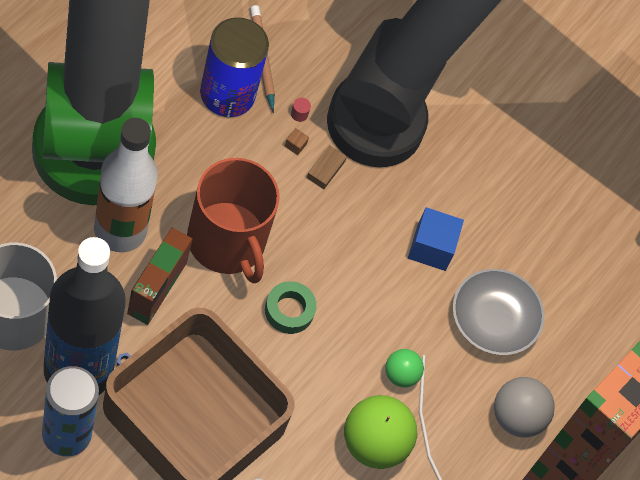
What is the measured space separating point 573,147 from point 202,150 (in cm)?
44.8

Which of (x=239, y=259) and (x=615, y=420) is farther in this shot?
(x=239, y=259)

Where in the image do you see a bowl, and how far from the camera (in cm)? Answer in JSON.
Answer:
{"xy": [498, 311], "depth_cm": 224.7}

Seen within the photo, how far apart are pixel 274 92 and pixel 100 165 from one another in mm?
243

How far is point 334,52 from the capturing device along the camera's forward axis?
236.7 centimetres

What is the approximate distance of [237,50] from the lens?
2.203 meters

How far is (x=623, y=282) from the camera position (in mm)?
2294

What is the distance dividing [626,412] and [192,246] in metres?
0.556

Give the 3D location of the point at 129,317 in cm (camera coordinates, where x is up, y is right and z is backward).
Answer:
(-8.6, -21.1, -217.6)

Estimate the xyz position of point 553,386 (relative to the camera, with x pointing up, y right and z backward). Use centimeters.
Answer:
(-16.5, 26.4, -222.2)

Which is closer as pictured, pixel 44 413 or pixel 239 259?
pixel 44 413

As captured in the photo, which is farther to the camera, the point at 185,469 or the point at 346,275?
the point at 346,275

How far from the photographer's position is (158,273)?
83.91 inches

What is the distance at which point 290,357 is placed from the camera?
2.186 m

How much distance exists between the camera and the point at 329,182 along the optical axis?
2.288 m

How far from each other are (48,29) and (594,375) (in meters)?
0.753

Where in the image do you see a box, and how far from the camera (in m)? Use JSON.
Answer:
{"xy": [159, 276], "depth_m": 2.130}

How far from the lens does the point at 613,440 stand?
1928 millimetres

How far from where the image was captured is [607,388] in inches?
75.53
